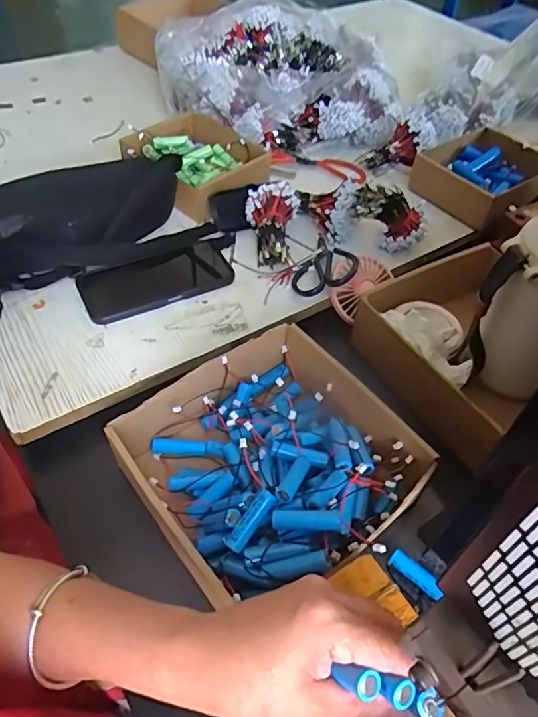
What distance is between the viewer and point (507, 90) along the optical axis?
85.8cm

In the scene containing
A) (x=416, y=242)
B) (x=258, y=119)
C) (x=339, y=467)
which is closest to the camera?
(x=339, y=467)

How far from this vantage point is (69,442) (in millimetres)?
495

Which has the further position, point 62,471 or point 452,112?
point 452,112

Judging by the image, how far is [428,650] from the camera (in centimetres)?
21.2

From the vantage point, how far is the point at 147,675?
25.7 cm

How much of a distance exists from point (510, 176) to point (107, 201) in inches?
21.86

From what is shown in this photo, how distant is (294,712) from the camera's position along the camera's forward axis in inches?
9.59

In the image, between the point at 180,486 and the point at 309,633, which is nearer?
the point at 309,633

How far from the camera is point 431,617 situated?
21.7cm

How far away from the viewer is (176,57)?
0.79 meters

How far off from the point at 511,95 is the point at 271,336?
671mm

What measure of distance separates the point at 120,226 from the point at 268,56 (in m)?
0.48

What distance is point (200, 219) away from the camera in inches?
26.29

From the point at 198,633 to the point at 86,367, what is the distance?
12.36 inches

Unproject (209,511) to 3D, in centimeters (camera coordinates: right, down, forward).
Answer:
(-4.9, 12.6, 42.6)

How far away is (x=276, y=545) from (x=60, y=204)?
0.48m

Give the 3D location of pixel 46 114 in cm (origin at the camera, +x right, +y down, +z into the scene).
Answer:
(-38.6, -42.3, 89.5)

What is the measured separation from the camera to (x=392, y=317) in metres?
0.54

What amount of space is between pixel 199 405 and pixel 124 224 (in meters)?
0.24

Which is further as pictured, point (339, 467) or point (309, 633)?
point (339, 467)

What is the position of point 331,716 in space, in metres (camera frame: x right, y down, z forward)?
(0.030, 0.171, 0.248)

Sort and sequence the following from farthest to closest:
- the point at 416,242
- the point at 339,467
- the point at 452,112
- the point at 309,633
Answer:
the point at 452,112, the point at 416,242, the point at 339,467, the point at 309,633
